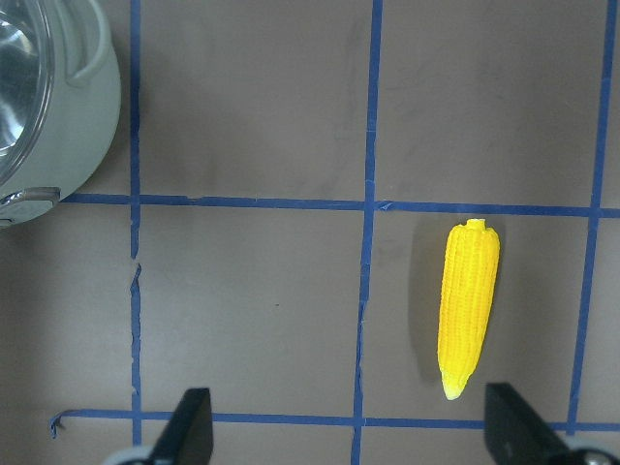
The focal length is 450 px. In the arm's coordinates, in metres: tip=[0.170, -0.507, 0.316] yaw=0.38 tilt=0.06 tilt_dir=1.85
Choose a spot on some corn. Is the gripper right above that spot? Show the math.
Corn: pixel (472, 249)
Where the gripper would land: (324, 274)
Gap right in the picture ≈ 0.141 m
Gap up in the picture ≈ 0.028 m
Picture right, in the arm's axes = (cos(yaw), sin(yaw)) = (cos(0.38), sin(0.38)) = (0.929, 0.371)
Picture up, in the arm's axes = (-sin(yaw), cos(yaw)) = (-0.371, 0.929)
Move = gap right × picture right + gap up × picture up = 0.141 × (0.929, 0.371) + 0.028 × (-0.371, 0.929) = (0.121, 0.078) m
New position = tip + move = (0.170, -0.507) + (0.121, 0.078) = (0.291, -0.429) m
Distance to move = √(0.121² + 0.078²) = 0.144 m
Lined up (within 0.02 m)? 0.144 ≥ 0.02, so no
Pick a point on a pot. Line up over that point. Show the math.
Pot: pixel (59, 65)
Where the gripper would land: (324, 274)
Gap right in the picture ≈ -0.194 m
Gap up in the picture ≈ 0.178 m
Picture right, in the arm's axes = (cos(yaw), sin(yaw)) = (cos(0.38), sin(0.38)) = (0.929, 0.371)
Picture up, in the arm's axes = (-sin(yaw), cos(yaw)) = (-0.371, 0.929)
Move = gap right × picture right + gap up × picture up = -0.194 × (0.929, 0.371) + 0.178 × (-0.371, 0.929) = (-0.246, 0.093) m
New position = tip + move = (0.170, -0.507) + (-0.246, 0.093) = (-0.076, -0.414) m
Distance to move = √((-0.246)² + 0.093²) = 0.263 m
Lined up to begin with (within 0.02 m)? 0.263 ≥ 0.02, so no
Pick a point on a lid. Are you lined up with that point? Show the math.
Lid: pixel (26, 75)
Where the gripper would land: (324, 274)
Gap right in the picture ≈ -0.276 m
Gap up in the picture ≈ 0.201 m
Picture right, in the arm's axes = (cos(yaw), sin(yaw)) = (cos(0.38), sin(0.38)) = (0.929, 0.371)
Picture up, in the arm's axes = (-sin(yaw), cos(yaw)) = (-0.371, 0.929)
Move = gap right × picture right + gap up × picture up = -0.276 × (0.929, 0.371) + 0.201 × (-0.371, 0.929) = (-0.331, 0.084) m
New position = tip + move = (0.170, -0.507) + (-0.331, 0.084) = (-0.161, -0.423) m
Distance to move = √((-0.331)² + 0.084²) = 0.341 m
Lined up (within 0.02 m)? 0.341 ≥ 0.02, so no
